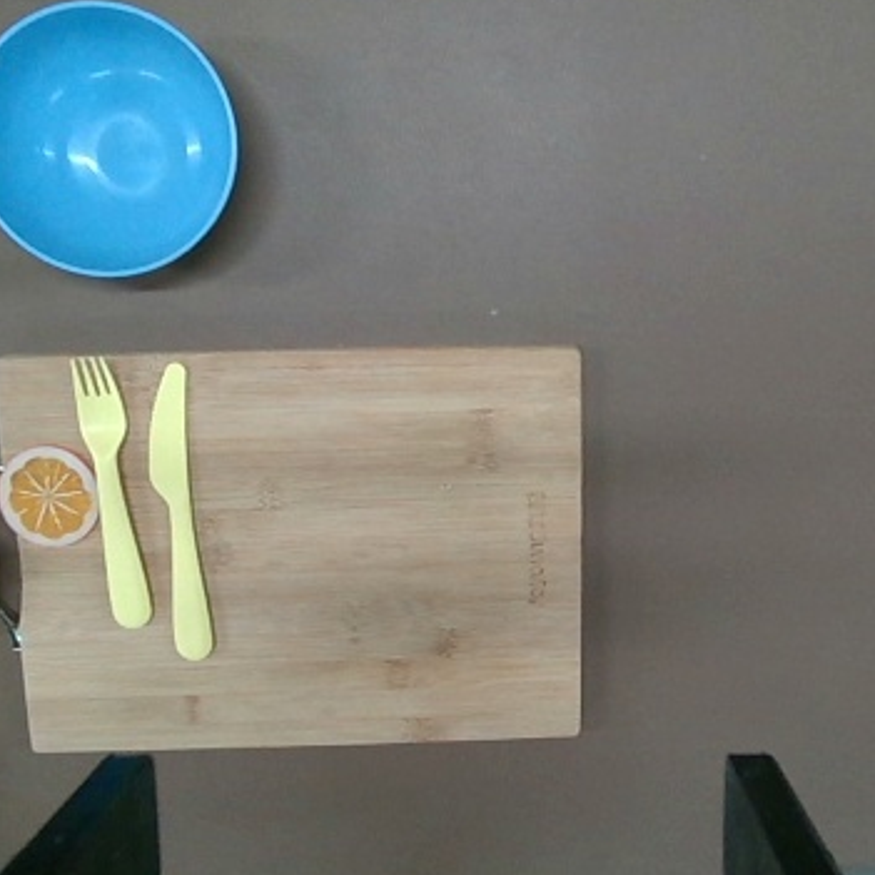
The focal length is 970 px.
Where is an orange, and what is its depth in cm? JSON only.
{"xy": [43, 487], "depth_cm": 54.6}
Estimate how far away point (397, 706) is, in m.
0.579
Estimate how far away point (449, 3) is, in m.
0.532
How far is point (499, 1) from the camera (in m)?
0.533
